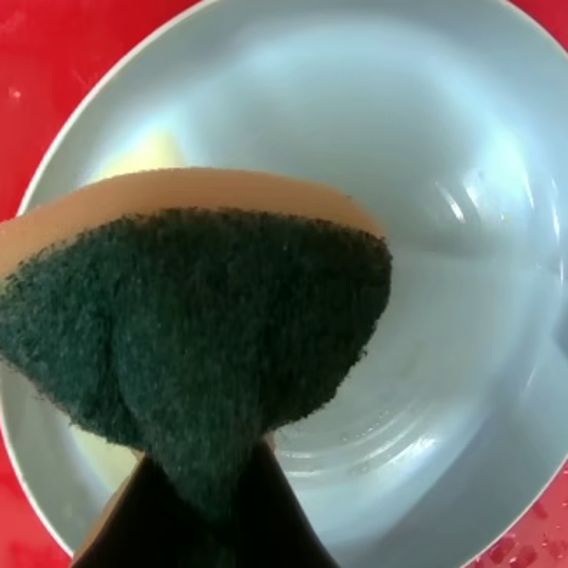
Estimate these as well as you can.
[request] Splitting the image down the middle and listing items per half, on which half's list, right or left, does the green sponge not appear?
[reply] right
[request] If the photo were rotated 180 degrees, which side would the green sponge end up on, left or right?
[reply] right
